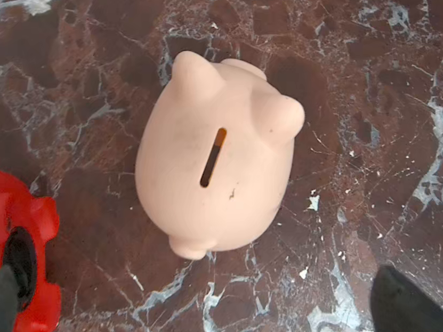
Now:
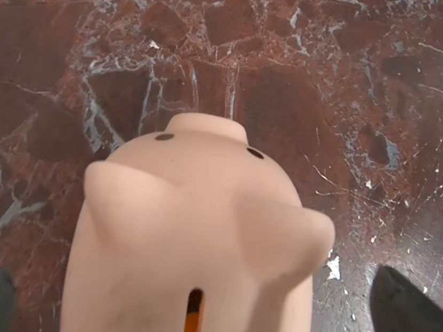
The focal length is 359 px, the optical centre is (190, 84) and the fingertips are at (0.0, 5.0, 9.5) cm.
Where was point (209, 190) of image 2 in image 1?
[239, 84]
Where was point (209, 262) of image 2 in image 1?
[232, 117]
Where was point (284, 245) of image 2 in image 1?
[275, 114]
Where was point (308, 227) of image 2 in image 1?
[293, 107]
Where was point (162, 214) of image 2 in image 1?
[212, 88]
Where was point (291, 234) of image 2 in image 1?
[282, 109]
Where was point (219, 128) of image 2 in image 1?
[251, 69]
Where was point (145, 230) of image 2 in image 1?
[201, 94]
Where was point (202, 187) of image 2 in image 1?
[235, 83]
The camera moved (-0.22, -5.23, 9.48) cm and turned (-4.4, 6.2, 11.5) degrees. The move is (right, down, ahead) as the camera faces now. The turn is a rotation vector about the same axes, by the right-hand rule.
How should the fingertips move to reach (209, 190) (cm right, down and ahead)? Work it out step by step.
Match in image 1: (239, 84)
Lens distortion: small
Corrected for the turn = (239, 84) rotated by (4.4, -6.2, -11.5) degrees = (196, 51)
Shift in y = 51 - 190 = -139 px
Pixels from centre = 51 - 84 = -33 px
Depth = (focal length · move down - pixels from centre · move ahead) / shift = (359 · (-5.23) - (-33) · 9.48) / (-139) = (-1877.57 - (-312.84)) / (-139) = -1564.73 / (-139) = 11.3 cm
Right of the camera ≈ 0.6 cm
Down from the camera ≈ 3.1 cm
Offset = (right, down, depth) - fingertips = (0.6, 3.1, 11.3) - (0.0, 5.0, 9.5) = (0.6, -1.9, 1.8) cm
Would the fingertips close on that exact spot? no
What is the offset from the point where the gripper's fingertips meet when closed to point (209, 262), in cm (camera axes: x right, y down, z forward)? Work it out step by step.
Match in image 1: (232, 117)
Lens distortion: small
Corrected for the turn = (232, 117) rotated by (4.4, -6.2, -11.5) degrees = (196, 84)
Shift in y = 84 - 262 = -178 px
Pixels from centre = 84 - 84 = 0 px
Depth = (focal length · move down - pixels from centre · move ahead) / shift = (359 · (-5.23) - 0 · 9.48) / (-178) = (-1877.57 - 0) / (-178) = -1877.57 / (-178) = 10.5 cm
Right of the camera ≈ 0.6 cm
Down from the camera ≈ 4.9 cm
Offset = (right, down, depth) - fingertips = (0.6, 4.9, 10.5) - (0.0, 5.0, 9.5) = (0.6, -0.1, 1.0) cm
Would the fingertips close on that exact spot? maybe
